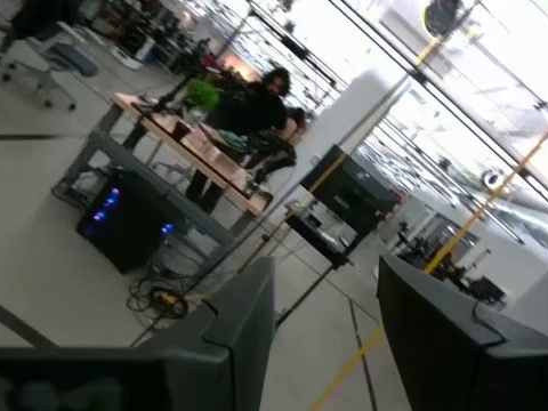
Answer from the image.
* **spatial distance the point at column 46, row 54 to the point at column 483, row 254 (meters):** 5.01
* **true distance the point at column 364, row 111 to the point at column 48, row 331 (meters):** 2.57
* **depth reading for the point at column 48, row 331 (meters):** 1.68
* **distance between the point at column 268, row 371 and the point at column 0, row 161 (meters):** 2.23
